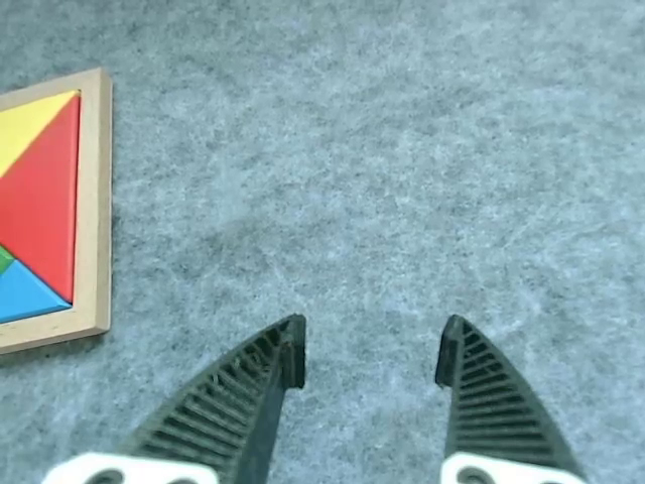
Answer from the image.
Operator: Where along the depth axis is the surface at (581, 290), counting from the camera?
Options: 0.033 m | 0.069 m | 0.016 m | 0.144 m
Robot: 0.144 m
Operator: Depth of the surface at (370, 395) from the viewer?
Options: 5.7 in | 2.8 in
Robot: 5.7 in
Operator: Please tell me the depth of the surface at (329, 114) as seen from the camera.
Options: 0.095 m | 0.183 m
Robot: 0.183 m
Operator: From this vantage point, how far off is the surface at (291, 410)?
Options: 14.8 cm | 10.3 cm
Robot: 14.8 cm
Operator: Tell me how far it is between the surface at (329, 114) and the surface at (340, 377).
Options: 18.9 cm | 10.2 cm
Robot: 10.2 cm
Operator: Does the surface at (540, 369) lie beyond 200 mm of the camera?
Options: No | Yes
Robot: No
